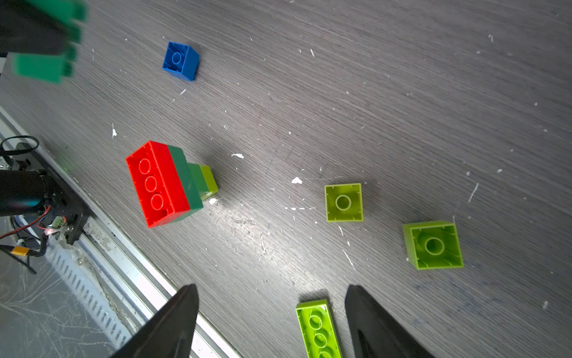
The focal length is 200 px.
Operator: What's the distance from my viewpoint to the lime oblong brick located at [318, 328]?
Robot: 7.7 in
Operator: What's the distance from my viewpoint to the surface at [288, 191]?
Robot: 8.6 in
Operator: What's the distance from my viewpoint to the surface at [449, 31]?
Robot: 7.0 in
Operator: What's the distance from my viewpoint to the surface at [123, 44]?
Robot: 11.5 in
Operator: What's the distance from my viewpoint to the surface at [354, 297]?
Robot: 3.6 in
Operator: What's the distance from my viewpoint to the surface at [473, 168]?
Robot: 6.8 in
